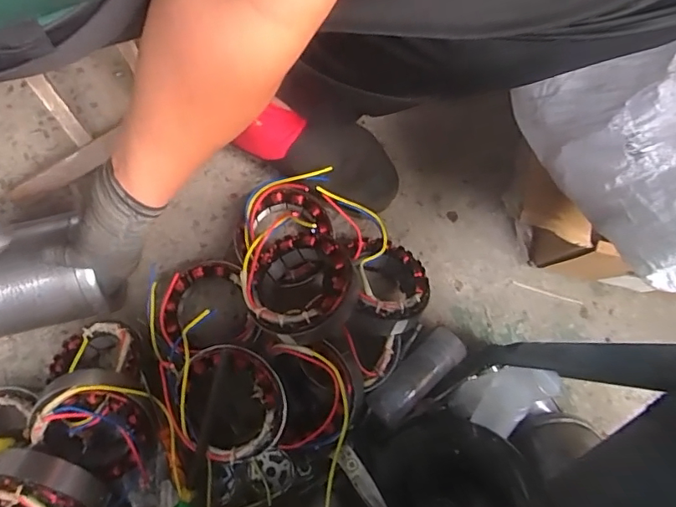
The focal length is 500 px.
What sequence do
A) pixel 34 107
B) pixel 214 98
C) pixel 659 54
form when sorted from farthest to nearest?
pixel 34 107 > pixel 659 54 > pixel 214 98

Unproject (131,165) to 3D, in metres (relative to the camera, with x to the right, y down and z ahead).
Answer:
(-0.165, -0.071, 0.386)

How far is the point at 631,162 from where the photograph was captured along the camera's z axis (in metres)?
0.36

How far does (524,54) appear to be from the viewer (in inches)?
11.92

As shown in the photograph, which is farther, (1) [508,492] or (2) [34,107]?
(2) [34,107]

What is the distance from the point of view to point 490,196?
2.026 feet

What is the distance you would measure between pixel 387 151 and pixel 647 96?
0.33 metres

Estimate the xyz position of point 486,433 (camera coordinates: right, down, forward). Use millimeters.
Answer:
(142, 174, 494)

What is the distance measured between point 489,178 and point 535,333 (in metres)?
0.19

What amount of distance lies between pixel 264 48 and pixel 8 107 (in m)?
0.54

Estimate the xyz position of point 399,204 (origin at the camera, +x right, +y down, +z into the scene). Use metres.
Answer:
(0.077, -0.062, 0.639)

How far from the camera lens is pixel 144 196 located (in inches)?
16.12

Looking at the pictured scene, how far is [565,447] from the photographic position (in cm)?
52.5

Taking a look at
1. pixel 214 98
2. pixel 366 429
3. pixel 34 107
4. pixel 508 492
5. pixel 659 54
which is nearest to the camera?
pixel 214 98

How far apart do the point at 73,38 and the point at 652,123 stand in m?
0.38

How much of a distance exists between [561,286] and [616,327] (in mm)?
75

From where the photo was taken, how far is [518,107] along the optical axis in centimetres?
46.5

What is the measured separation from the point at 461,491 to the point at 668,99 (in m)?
0.36

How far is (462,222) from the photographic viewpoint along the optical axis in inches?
25.10

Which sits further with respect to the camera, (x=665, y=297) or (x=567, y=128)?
(x=665, y=297)

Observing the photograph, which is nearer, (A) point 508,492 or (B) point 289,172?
(A) point 508,492

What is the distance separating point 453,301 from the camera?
625mm

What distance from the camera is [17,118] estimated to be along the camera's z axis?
24.25 inches
